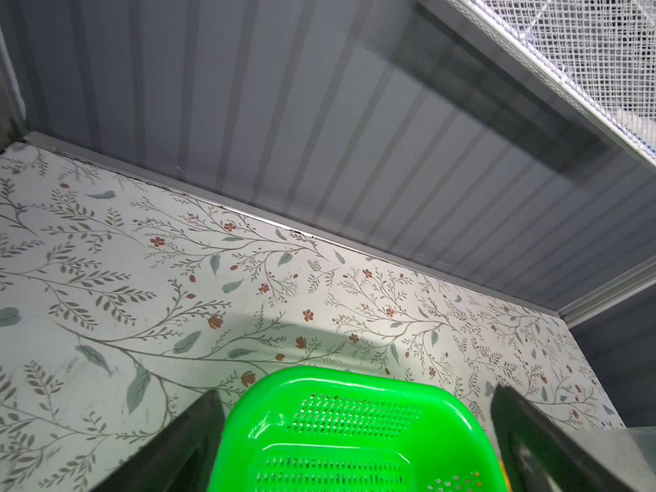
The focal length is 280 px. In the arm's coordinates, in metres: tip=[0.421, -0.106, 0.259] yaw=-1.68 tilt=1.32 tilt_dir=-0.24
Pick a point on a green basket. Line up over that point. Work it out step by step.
Green basket: pixel (323, 429)
Spot straight below the gripper: below the picture
Error right in the picture ≈ 0.072 m
Error up in the picture ≈ 0.056 m
Picture right, in the arm's axes = (cos(yaw), sin(yaw)) = (cos(-1.68), sin(-1.68)) = (-0.109, -0.994)
Picture up, in the arm's axes = (-sin(yaw), cos(yaw)) = (0.994, -0.109)
Move = error right × picture right + error up × picture up = 0.072 × (-0.109, -0.994) + 0.056 × (0.994, -0.109) = (0.048, -0.078) m
Target = tip + move = (0.421, -0.106) + (0.048, -0.078) = (0.469, -0.184) m
Distance to move = √(0.048² + (-0.078)²) = 0.092 m
Lined up before moving (within 0.02 m)? 0.092 ≥ 0.02, so no
